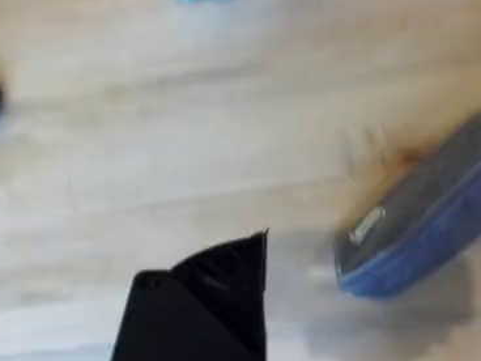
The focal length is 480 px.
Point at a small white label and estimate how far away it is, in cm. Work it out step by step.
Location: (374, 216)
Edge pixels: (351, 242), (382, 208)
Size in the image = sqrt((382 - 351)^2 + (242 - 208)^2) = 46 px
Real size ≈ 4.0 cm
Depth = focal length * real size / size in the image = 480 * 4.0 / 46 = 41.7 cm
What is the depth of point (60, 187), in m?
0.510
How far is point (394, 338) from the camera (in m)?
0.452
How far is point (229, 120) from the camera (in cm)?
49.3
